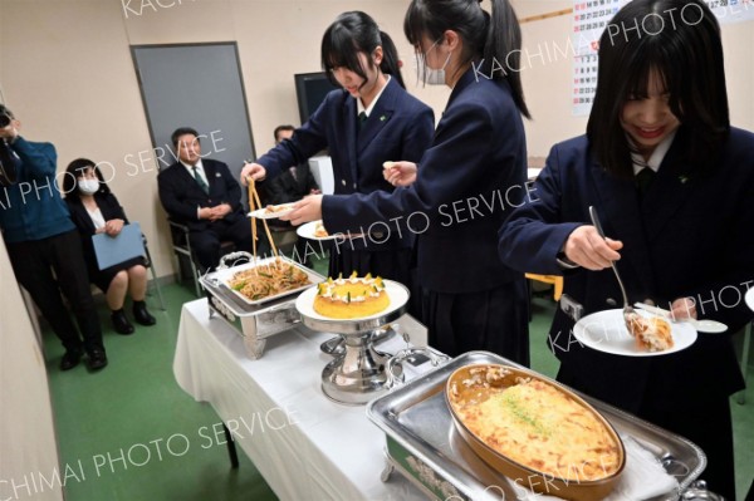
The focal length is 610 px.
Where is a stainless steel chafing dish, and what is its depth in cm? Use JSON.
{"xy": [253, 312], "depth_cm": 180.3}
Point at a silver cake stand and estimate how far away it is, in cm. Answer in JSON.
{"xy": [358, 347], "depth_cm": 159.1}
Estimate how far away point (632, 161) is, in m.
1.308
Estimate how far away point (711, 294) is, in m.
1.236
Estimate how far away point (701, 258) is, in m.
1.277
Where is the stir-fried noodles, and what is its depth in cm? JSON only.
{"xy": [268, 280], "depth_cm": 198.8}
